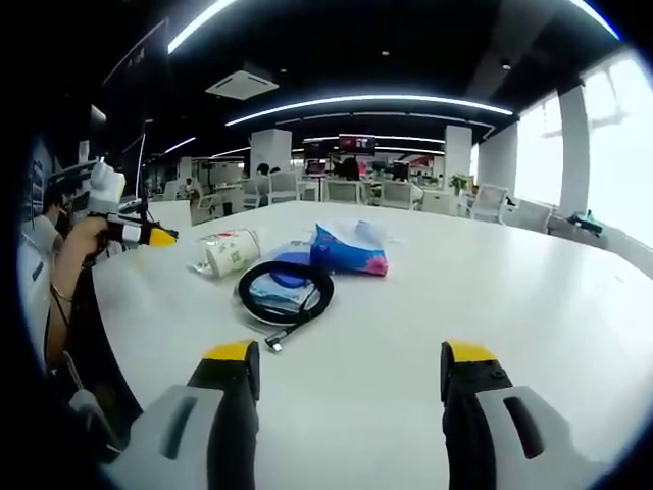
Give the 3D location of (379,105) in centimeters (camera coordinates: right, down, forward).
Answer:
(73.5, -294.3, 369.1)

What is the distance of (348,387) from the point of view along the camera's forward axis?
0.161 metres

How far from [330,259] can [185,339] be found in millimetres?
265

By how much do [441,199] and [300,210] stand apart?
196.6 cm

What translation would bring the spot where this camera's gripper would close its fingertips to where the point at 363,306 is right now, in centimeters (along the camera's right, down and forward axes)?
(1.6, 2.3, 15.6)

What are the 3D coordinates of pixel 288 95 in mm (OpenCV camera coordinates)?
(-1002, -2786, 3101)

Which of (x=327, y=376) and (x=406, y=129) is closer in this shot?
(x=327, y=376)

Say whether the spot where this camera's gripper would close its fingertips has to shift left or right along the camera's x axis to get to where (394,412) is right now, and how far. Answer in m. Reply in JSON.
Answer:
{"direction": "right", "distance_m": 0.029}

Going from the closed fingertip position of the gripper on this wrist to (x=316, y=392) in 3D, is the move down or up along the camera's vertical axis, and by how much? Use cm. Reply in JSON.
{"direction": "down", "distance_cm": 6.8}

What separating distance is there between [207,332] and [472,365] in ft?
0.884

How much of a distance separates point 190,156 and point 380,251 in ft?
19.431

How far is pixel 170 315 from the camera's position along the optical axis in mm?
227

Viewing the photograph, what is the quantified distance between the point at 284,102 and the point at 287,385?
444.4 cm

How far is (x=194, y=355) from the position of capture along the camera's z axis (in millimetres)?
172

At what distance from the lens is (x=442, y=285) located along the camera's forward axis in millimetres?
333

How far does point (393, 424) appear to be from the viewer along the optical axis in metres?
0.121

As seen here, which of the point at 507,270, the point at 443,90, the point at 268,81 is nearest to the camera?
the point at 507,270

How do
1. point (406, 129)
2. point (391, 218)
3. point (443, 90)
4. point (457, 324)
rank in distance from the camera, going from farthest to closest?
point (406, 129) → point (443, 90) → point (391, 218) → point (457, 324)

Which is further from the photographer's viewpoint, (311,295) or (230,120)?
(230,120)

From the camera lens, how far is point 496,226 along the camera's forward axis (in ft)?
2.618

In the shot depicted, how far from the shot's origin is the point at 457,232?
0.657m

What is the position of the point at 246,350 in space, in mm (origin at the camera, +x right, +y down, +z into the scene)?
(-48, 50, 90)

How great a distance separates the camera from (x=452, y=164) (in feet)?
12.481

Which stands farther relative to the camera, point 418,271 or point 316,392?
point 418,271

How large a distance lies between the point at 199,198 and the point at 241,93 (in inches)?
98.52

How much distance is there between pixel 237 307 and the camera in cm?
27.0

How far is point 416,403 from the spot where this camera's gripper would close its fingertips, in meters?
0.090
